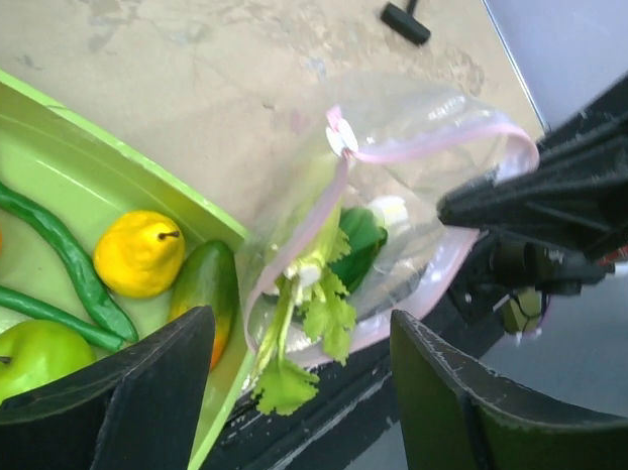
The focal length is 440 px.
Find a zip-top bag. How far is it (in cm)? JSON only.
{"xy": [350, 254], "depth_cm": 26.6}
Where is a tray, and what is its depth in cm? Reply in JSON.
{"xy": [57, 158], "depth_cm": 37.8}
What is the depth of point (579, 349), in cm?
64.8
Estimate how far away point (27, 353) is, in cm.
29.9
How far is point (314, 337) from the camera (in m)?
0.25
